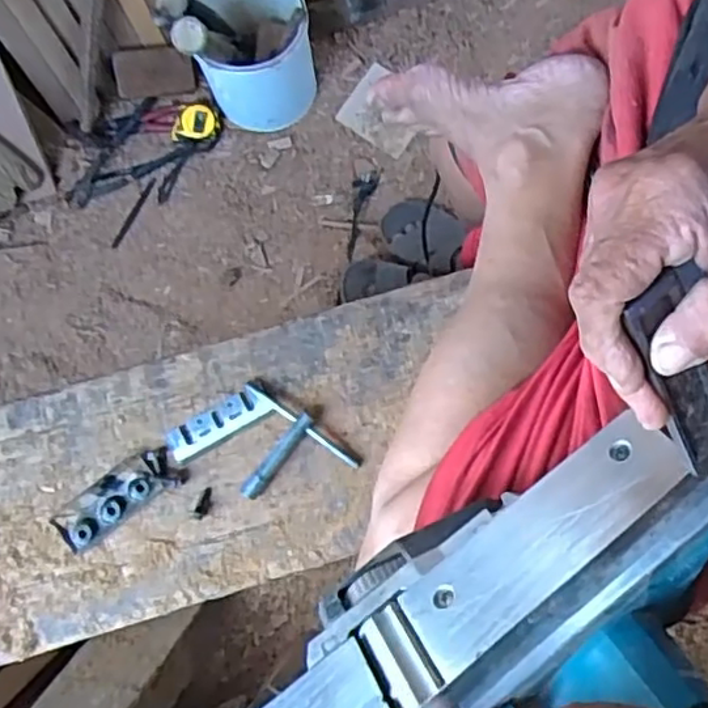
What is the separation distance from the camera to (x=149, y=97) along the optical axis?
1327 millimetres

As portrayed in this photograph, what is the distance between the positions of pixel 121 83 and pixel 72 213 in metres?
0.230

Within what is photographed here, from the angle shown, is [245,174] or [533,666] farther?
[245,174]

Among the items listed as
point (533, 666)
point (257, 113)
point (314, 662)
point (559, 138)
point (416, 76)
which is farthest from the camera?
point (257, 113)

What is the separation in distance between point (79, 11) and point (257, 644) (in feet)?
3.129

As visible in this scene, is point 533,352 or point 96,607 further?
point 96,607

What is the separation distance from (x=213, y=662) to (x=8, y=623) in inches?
19.76

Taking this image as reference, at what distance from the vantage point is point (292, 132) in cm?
131.2

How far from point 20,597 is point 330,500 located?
9.35 inches

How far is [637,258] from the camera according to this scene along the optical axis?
0.258 meters

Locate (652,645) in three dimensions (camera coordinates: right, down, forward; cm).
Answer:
(13.4, 13.1, 33.9)

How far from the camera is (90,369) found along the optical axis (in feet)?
4.087

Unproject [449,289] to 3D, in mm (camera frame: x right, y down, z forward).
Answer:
(77, -52, 609)

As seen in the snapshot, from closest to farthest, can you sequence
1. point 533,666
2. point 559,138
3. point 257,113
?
point 533,666 → point 559,138 → point 257,113

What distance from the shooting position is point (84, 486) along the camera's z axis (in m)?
0.621

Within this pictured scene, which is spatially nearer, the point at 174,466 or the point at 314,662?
the point at 314,662

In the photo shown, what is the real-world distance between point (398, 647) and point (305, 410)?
0.800ft

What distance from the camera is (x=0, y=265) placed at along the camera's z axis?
124.9 cm

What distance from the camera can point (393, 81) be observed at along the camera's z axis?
66.4 cm

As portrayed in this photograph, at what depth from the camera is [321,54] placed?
4.388 feet

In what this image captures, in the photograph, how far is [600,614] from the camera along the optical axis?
0.343 meters

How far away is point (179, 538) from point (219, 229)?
76.8 centimetres

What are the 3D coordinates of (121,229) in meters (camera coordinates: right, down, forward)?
(-0.370, -0.203, 1.295)
